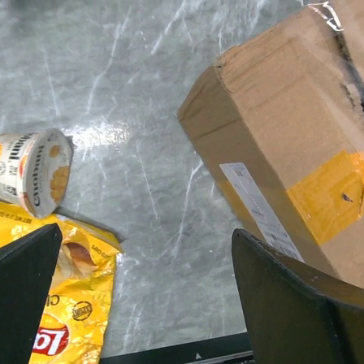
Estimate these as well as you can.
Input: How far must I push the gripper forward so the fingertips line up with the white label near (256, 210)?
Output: 10.0 cm.
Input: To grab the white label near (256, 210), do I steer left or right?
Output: Right.
